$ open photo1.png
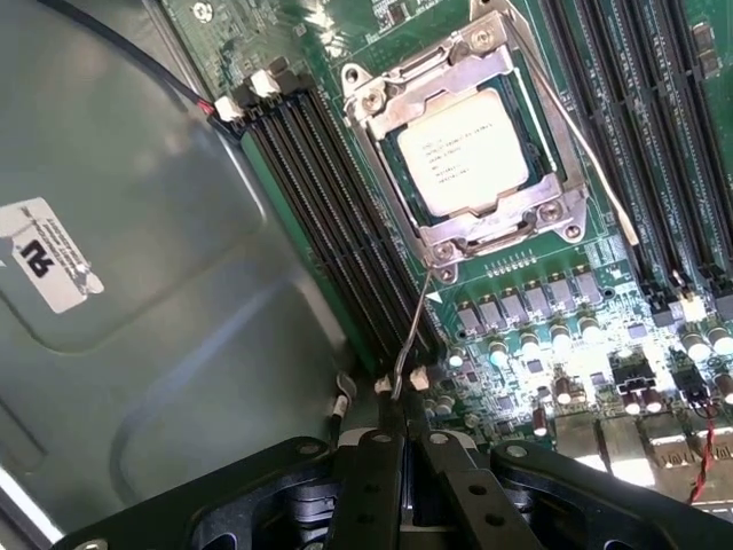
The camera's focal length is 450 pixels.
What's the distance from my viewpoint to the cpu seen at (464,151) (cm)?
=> about 17.6 cm
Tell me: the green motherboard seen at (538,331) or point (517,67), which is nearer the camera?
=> point (517,67)
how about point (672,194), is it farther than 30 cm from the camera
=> no
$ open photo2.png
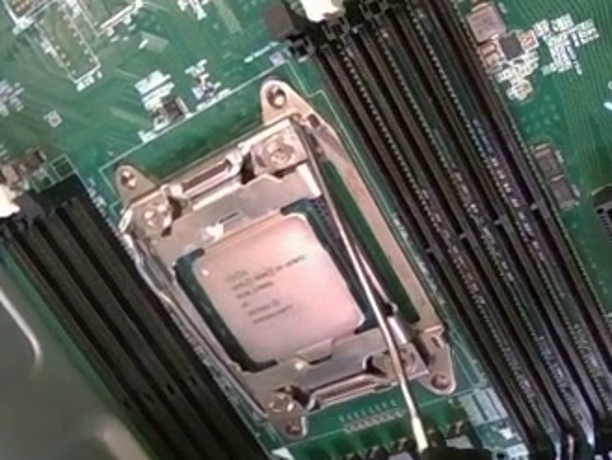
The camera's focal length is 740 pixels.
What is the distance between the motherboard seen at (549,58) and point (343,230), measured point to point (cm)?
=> about 7.0 cm
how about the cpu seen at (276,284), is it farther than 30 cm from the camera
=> no
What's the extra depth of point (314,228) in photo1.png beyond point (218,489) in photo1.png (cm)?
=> about 12.8 cm
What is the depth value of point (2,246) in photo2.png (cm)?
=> about 25.4 cm
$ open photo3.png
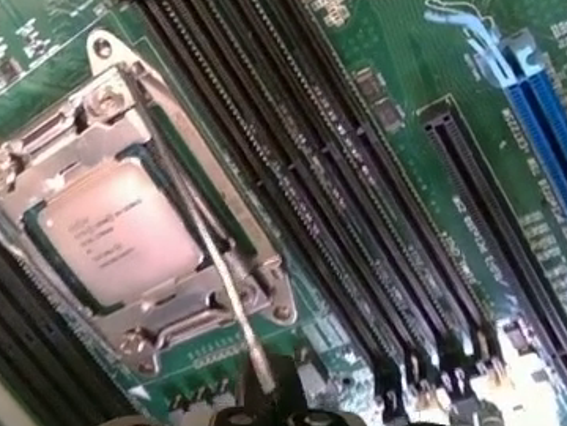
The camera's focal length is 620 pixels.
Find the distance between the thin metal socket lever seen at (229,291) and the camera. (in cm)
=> about 18.7 cm
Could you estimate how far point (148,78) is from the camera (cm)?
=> about 16.7 cm
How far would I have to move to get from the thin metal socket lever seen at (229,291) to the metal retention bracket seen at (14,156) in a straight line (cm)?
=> about 7.7 cm
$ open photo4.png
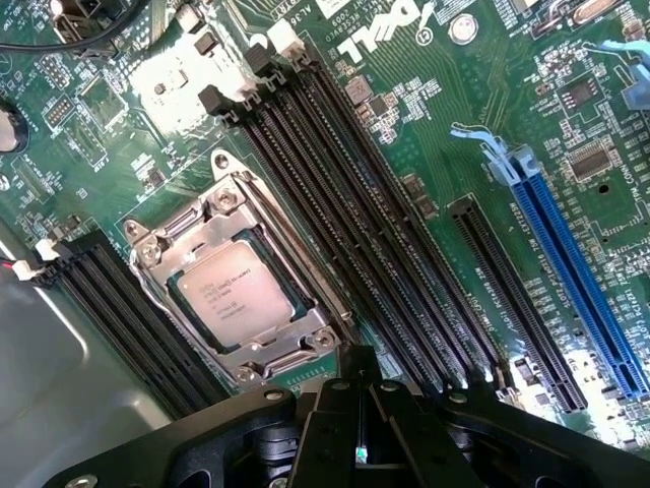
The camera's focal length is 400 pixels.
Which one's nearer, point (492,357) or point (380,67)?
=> point (380,67)
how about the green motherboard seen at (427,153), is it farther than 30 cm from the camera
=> no
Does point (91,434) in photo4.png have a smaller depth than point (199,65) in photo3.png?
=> no
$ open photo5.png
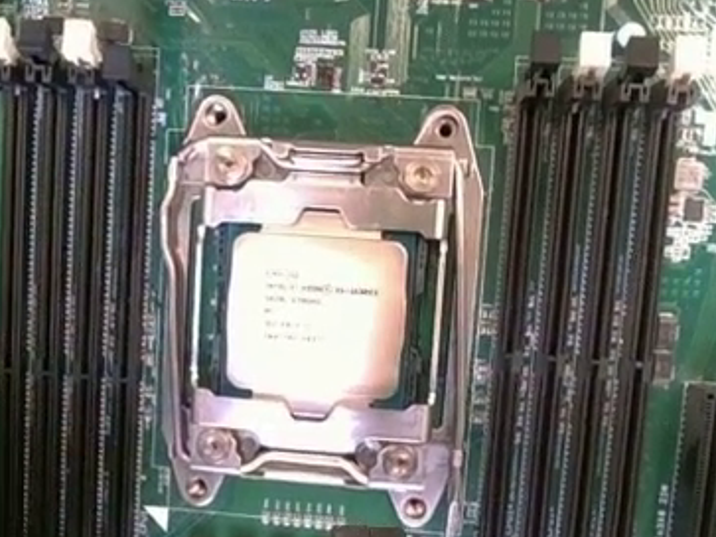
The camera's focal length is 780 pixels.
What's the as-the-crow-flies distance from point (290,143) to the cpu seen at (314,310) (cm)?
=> about 4.1 cm
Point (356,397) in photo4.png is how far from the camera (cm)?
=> about 10.5 cm
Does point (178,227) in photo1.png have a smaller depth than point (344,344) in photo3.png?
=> yes
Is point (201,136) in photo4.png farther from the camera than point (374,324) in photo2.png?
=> no
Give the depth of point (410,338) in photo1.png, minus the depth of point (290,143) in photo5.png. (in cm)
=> 2.9 cm
